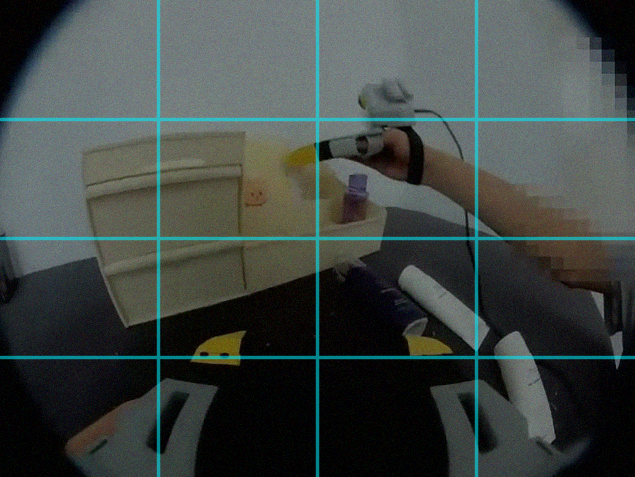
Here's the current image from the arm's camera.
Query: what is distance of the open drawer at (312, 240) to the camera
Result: 0.228 metres
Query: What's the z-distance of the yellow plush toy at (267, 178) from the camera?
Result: 0.295 metres
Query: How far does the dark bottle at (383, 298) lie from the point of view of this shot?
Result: 0.165 metres
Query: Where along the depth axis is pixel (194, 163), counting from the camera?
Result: 0.129 metres
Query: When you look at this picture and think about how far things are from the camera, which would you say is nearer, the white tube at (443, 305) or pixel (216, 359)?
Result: Pixel (216, 359)
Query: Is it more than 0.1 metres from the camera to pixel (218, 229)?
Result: Yep
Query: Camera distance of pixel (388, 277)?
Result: 0.247 metres
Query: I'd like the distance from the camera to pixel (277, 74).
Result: 0.321 metres
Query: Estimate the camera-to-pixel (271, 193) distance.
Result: 0.301 metres
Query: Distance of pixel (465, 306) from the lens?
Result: 0.169 metres
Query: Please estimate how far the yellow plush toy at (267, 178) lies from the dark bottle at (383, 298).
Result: 0.225 metres
